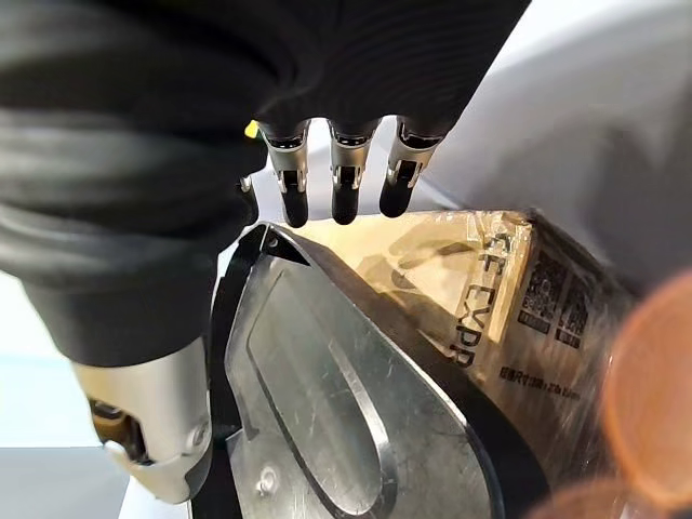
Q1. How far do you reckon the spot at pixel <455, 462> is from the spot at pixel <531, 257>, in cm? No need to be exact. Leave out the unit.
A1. 9

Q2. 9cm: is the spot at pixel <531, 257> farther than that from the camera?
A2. Yep

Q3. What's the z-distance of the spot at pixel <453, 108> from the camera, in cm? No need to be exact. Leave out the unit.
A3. 9

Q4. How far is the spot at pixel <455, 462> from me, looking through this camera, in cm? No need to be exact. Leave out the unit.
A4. 11

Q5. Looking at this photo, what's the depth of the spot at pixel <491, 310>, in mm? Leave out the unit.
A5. 151

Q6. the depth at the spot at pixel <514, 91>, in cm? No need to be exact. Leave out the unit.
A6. 16

